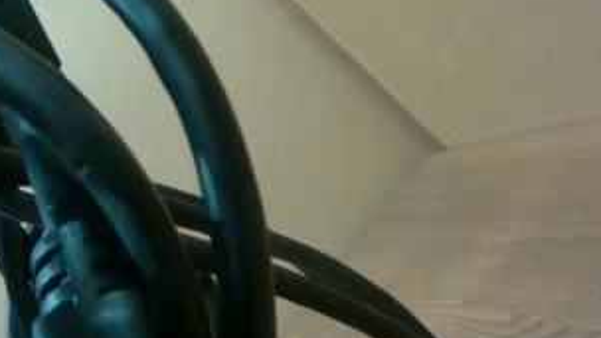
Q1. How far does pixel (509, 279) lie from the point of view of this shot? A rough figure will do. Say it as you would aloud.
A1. sixty-six centimetres

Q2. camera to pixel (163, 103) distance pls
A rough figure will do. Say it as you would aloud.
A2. ninety-nine centimetres

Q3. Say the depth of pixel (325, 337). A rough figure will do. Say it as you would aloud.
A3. ninety centimetres

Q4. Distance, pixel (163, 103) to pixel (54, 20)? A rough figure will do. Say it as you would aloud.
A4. twenty-two centimetres

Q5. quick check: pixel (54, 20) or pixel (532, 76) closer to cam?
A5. pixel (532, 76)

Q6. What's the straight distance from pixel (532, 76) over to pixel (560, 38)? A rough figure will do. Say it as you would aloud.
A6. eight centimetres

